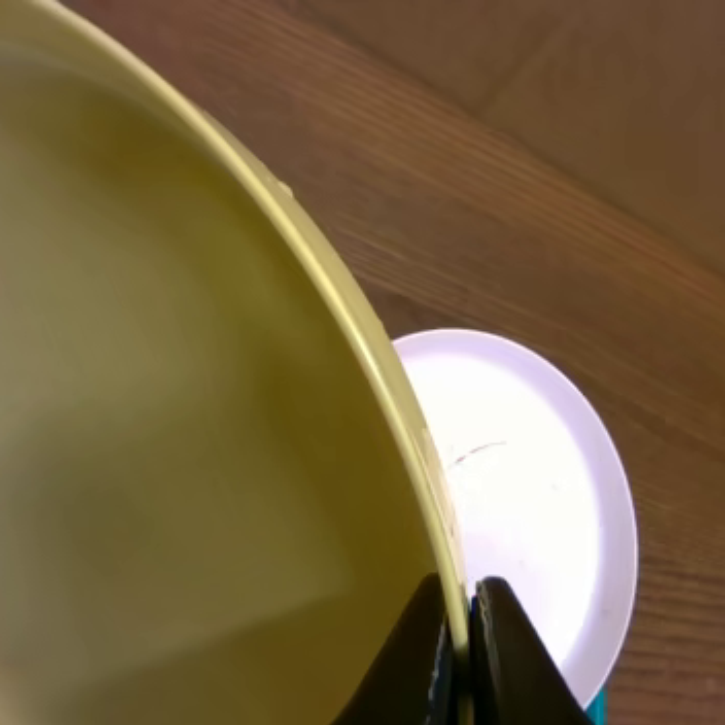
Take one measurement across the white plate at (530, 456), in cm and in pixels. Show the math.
Actual span ≈ 17.2 cm
Edges: (487, 333), (595, 694)
Span in the image = √((595 − 487)² + (694 − 333)²) = 377 px
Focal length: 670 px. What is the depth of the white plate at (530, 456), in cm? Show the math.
Distance = focal length × actual span / span in the image = 670 × 17.2 / 377 = 30.6 cm
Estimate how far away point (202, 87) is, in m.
0.33
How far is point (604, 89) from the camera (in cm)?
41.1
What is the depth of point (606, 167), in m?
0.46
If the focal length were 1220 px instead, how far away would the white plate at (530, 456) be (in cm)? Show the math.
Distance = focal length × actual span / span in the image = 1220 × 17.2 / 377 = 55.7 cm
